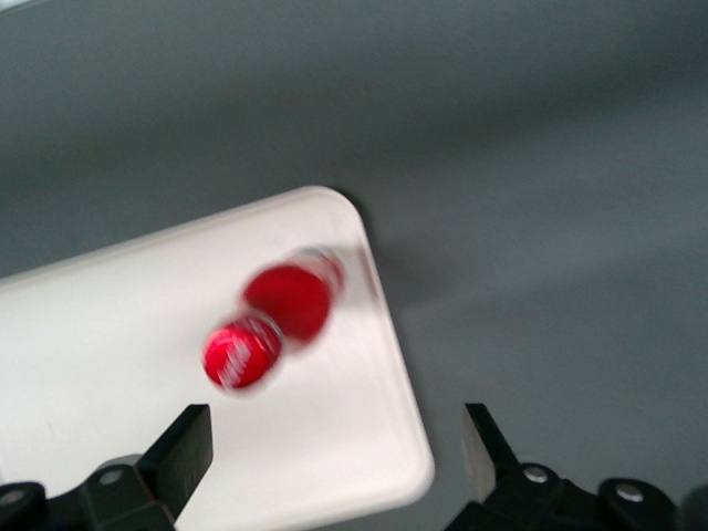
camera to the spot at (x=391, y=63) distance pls 31.6 centimetres
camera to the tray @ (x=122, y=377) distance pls 35.2 centimetres
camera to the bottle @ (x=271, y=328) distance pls 19.8 centimetres
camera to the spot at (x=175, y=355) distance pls 34.9 centimetres
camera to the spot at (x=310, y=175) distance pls 32.8 centimetres
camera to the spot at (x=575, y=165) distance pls 32.2 centimetres
